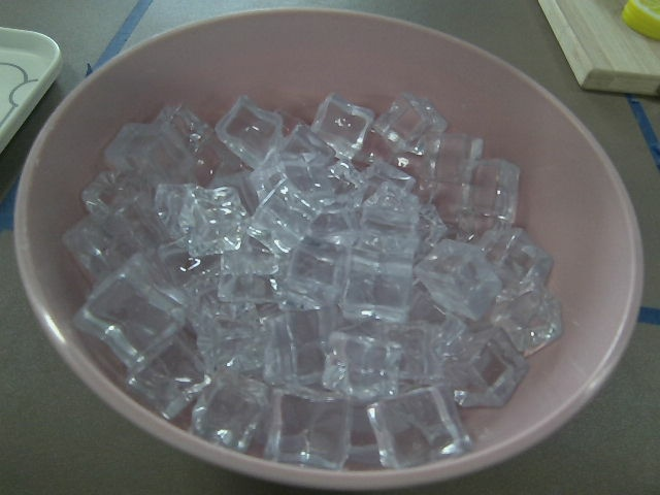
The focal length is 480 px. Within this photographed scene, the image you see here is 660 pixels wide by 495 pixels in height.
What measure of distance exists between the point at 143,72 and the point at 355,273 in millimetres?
118

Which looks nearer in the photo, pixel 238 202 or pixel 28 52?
pixel 238 202

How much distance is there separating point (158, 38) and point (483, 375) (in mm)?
180

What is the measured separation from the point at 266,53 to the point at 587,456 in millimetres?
231

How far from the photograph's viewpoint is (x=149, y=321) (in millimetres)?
148

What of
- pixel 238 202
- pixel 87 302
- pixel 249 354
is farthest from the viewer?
pixel 238 202

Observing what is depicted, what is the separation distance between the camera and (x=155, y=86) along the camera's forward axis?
7.84 inches

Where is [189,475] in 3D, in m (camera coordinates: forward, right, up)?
(0.187, -0.055, -0.088)

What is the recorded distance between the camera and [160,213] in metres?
0.180

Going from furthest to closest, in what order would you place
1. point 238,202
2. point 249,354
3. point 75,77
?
point 75,77
point 238,202
point 249,354

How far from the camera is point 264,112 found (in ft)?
0.732

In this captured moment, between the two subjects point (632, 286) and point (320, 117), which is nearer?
point (632, 286)

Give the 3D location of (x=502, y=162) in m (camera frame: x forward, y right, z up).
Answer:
(0.214, 0.077, 0.039)

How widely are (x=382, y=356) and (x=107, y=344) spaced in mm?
84

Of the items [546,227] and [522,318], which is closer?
[522,318]

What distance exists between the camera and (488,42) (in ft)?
1.326

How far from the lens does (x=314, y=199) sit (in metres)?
0.195

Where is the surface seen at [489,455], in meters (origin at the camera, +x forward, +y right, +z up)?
(0.112, 0.037, -0.048)

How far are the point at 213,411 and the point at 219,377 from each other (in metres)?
0.011

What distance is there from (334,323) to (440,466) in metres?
0.069

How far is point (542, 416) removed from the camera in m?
0.122

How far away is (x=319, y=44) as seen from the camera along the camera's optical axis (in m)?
0.227

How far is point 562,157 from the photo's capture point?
19.9 centimetres
